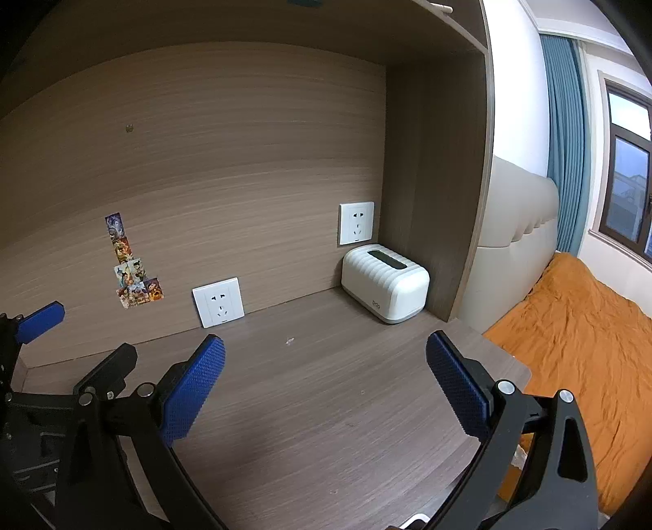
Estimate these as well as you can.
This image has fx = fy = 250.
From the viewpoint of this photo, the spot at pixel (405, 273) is 0.427 meters away.
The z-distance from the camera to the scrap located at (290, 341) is 0.411 meters.
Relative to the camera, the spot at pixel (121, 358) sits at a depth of 0.100 meters.
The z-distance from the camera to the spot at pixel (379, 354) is 0.383 meters.
